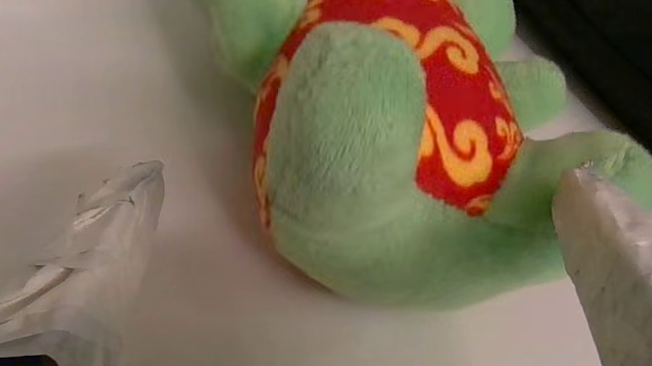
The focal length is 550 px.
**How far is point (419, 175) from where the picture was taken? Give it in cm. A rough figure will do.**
14 cm

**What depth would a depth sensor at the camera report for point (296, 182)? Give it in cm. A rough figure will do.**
14 cm

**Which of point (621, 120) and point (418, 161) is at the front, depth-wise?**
Point (418, 161)

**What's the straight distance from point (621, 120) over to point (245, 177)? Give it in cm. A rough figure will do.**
22 cm

